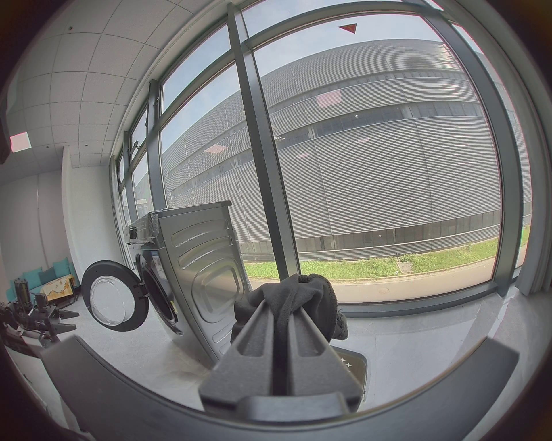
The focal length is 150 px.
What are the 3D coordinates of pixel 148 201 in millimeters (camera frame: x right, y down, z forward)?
(-1964, -291, 1839)

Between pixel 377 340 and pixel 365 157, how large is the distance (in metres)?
0.96

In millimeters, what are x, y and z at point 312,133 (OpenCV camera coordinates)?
(189, -479, 739)

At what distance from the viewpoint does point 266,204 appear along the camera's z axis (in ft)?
2.61

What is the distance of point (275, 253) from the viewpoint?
83.4cm

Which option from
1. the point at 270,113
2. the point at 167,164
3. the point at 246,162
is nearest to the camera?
the point at 270,113

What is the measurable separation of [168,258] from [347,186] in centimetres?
84.3

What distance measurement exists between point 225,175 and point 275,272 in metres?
0.80

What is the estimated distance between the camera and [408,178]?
0.59 m

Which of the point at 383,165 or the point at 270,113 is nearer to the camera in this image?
the point at 383,165

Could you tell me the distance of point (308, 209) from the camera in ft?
2.79

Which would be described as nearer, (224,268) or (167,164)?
(224,268)

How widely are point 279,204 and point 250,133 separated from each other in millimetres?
430

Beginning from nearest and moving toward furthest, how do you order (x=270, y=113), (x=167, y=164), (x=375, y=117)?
1. (x=375, y=117)
2. (x=270, y=113)
3. (x=167, y=164)

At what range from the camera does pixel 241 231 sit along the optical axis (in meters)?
1.09

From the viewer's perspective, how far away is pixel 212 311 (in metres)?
0.55

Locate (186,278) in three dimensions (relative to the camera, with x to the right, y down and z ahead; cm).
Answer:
(-33.6, 21.6, 48.1)

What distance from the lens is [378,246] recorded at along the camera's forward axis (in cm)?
71.9

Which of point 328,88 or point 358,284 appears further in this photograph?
point 358,284

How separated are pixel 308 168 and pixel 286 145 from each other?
0.638ft

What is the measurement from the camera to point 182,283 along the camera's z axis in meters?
0.46

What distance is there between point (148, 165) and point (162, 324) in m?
1.69

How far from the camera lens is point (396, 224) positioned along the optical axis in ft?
2.15
